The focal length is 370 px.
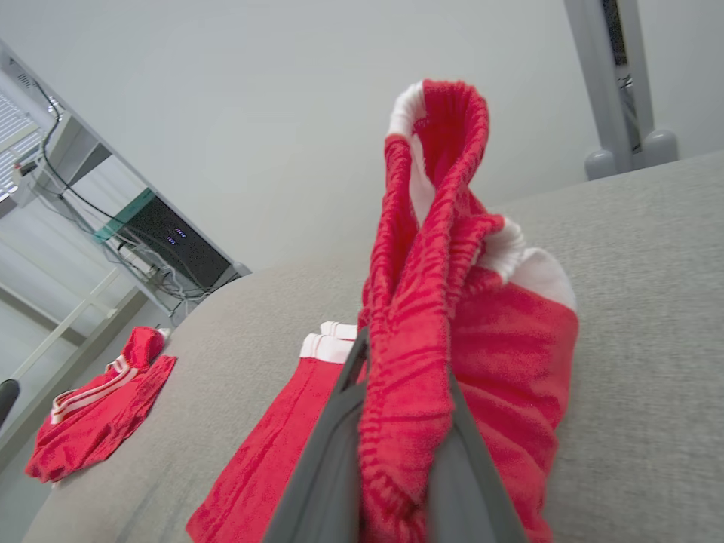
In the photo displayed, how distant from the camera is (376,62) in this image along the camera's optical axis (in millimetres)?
560

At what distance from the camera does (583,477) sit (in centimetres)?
13.4

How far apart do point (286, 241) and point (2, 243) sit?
2174mm

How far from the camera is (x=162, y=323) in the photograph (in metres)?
2.067

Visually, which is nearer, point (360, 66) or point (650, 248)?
point (650, 248)

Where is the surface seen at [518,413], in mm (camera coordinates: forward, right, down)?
(109, 48, 44)

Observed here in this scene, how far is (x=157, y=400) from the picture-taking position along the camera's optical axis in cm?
43.6

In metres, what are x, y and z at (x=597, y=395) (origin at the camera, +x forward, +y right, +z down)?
(0.154, 0.105, 0.055)

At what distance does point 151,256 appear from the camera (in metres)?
1.846

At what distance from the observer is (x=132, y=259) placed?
194.7 cm

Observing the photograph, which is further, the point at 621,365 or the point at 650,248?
the point at 650,248

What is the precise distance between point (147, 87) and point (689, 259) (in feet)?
2.988

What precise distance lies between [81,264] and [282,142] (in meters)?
2.344

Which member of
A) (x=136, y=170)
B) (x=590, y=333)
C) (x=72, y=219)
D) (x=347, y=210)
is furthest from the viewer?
(x=72, y=219)

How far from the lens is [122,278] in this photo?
257.4 centimetres

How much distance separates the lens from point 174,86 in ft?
2.462

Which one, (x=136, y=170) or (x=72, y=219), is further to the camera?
(x=72, y=219)

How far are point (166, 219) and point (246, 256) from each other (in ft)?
3.192

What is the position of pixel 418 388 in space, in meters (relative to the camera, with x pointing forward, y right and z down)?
(0.071, 0.011, 0.023)

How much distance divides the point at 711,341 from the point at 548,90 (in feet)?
1.465

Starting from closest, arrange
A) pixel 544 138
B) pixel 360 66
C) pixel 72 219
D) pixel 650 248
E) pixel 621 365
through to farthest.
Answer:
pixel 621 365
pixel 650 248
pixel 544 138
pixel 360 66
pixel 72 219

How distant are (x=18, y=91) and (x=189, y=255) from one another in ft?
2.957

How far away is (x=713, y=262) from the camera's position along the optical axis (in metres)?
0.170
